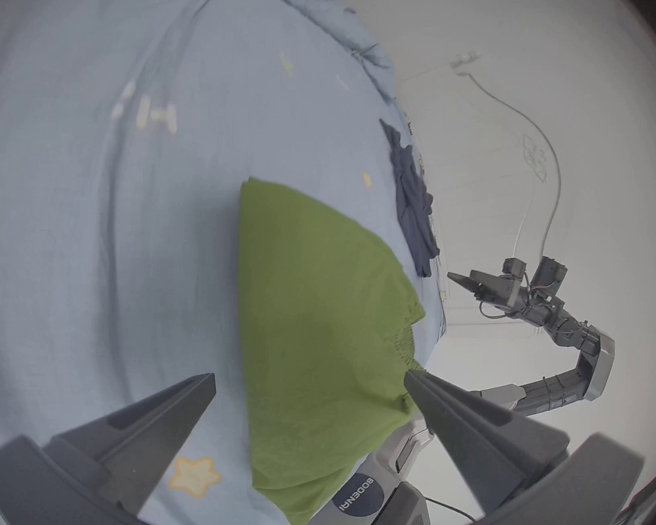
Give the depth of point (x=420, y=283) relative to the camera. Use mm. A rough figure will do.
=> 569 mm
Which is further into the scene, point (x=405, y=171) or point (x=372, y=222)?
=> Point (x=405, y=171)
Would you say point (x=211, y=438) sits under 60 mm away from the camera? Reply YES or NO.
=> NO
